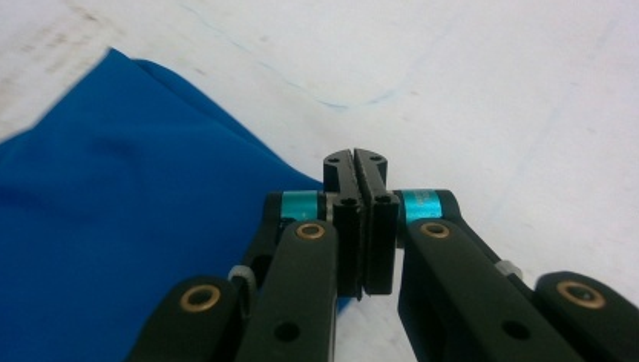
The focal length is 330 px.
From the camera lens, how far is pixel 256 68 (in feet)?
0.579

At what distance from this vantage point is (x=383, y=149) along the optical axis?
16.1cm

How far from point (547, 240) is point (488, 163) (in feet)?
0.138

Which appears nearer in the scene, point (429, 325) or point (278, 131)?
point (429, 325)

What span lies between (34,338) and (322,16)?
7.88 inches

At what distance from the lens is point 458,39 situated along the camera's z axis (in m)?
0.184

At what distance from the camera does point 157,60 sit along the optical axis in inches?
7.00

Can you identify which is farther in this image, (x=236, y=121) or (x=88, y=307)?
(x=236, y=121)

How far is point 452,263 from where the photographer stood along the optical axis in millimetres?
64

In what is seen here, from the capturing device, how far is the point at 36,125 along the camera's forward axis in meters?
0.158

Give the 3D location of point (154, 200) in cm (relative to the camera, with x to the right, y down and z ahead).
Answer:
(-7.2, 0.8, 14.4)

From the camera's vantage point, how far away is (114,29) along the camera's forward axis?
7.29 inches

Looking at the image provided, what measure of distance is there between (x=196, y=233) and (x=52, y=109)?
99mm

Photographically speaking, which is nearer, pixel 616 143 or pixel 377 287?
pixel 377 287

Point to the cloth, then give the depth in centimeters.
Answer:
(124,198), 14.6 centimeters

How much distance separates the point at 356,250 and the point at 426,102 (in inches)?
4.39

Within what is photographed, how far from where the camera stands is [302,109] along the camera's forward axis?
0.168 m

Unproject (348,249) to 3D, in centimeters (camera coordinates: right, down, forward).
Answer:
(0.8, 1.8, 8.7)
